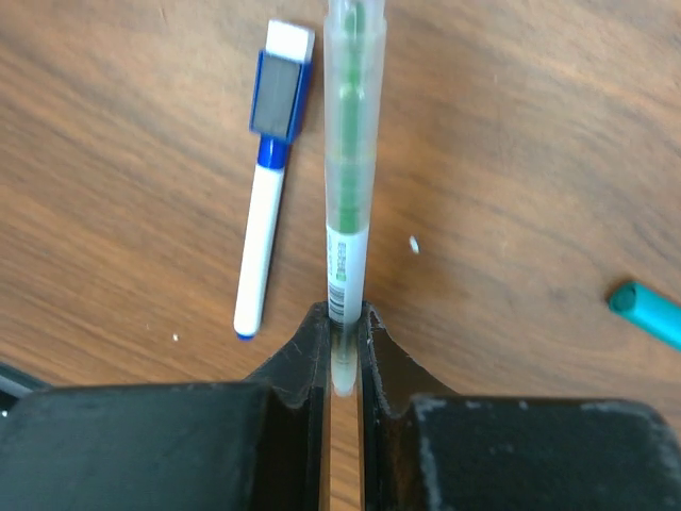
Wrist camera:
Looking at the spot at column 90, row 360 and the spot at column 250, row 273, the camera sits closer to the spot at column 250, row 273.
Measured point to point, the spot at column 472, row 179 and the spot at column 509, row 38 are 0.039 meters apart.
Measured from the camera, the spot at column 509, row 38 is 0.111 meters away.
The z-distance from the camera to the spot at column 222, row 297 is 0.166 meters.
Along the camera's viewing axis, the spot at column 11, row 342 is 0.199 meters out.
Between the spot at column 472, row 179 and the spot at column 299, row 390, the one lying at greater depth is the spot at column 472, row 179.
